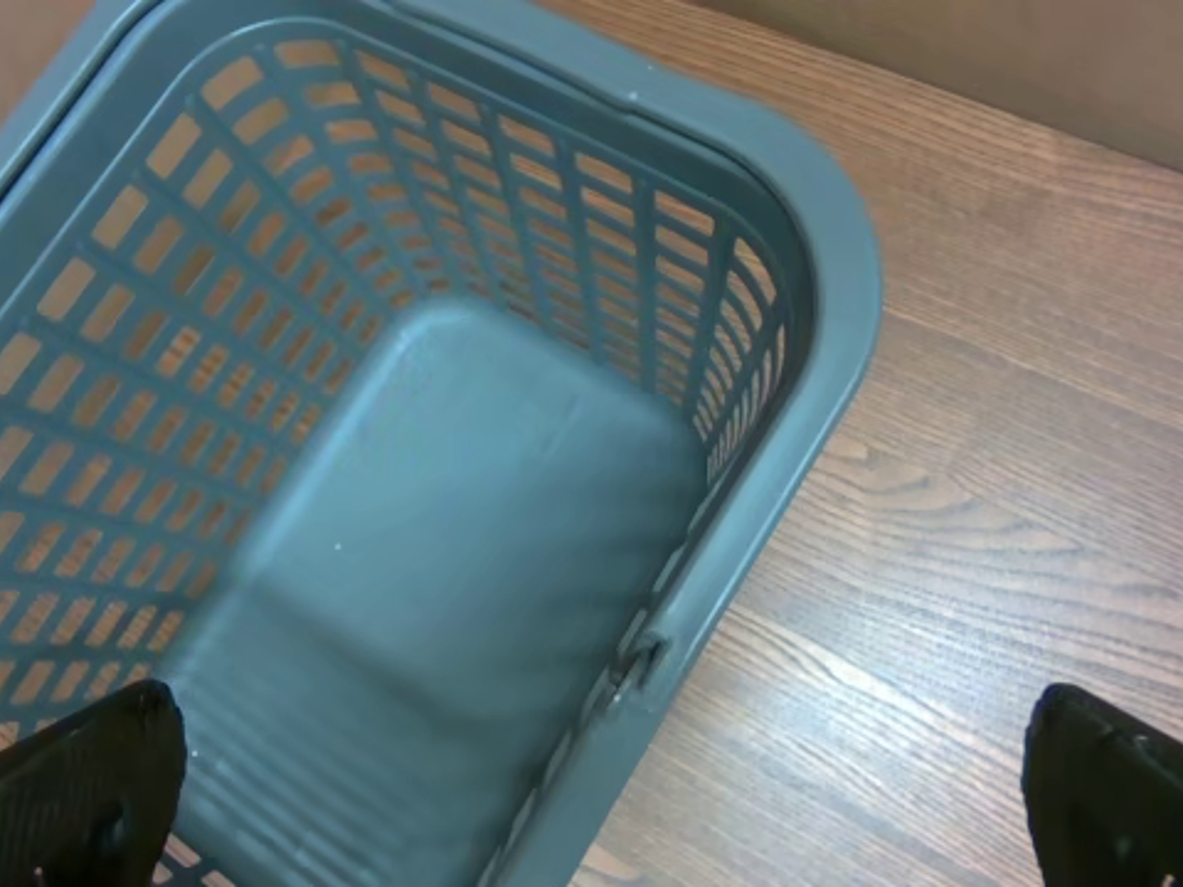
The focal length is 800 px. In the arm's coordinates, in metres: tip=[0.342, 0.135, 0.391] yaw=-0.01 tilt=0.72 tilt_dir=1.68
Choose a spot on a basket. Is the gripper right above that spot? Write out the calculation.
Basket: pixel (279, 173)
Spot straight below the gripper: (632, 689)
Offset right in the image ≈ -0.162 m
Offset up in the image ≈ 0.216 m
Image right, in the arm's axes = (cos(yaw), sin(yaw)) = (cos(-0.01), sin(-0.01)) = (1.000, -0.010)
Image up, in the arm's axes = (-sin(yaw), cos(yaw)) = (0.010, 1.000)
Move = offset right × image right + offset up × image up = -0.162 × (1.000, -0.010) + 0.216 × (0.010, 1.000) = (-0.160, 0.218) m
Target = tip + move = (0.342, 0.135) + (-0.160, 0.218) = (0.182, 0.353) m
Distance to move = √((-0.160)² + 0.218²) = 0.270 m
Lined up (within 0.02 m)? 0.270 ≥ 0.02, so no
